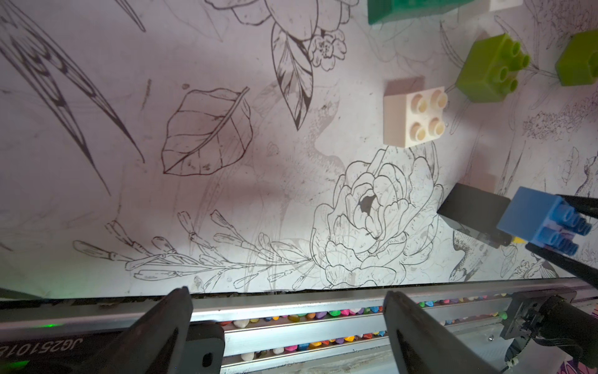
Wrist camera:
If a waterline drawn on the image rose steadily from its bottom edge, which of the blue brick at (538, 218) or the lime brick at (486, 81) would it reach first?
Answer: the blue brick
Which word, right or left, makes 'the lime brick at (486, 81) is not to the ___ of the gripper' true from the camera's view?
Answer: left
